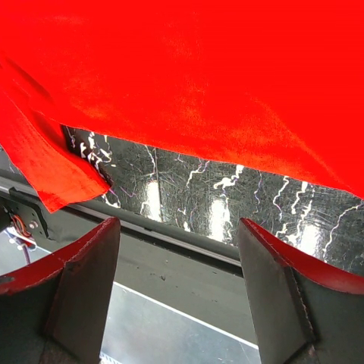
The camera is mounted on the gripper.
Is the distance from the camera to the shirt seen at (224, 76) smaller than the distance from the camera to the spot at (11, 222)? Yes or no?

Yes

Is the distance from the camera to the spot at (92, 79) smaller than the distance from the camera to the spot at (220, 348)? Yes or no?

Yes

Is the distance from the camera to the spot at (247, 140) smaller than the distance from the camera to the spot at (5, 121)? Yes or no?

Yes

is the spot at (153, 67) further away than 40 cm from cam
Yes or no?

No

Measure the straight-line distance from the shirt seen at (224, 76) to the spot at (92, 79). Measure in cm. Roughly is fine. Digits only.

13

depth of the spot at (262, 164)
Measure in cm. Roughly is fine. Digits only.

24

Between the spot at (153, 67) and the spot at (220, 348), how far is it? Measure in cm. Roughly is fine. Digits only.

40

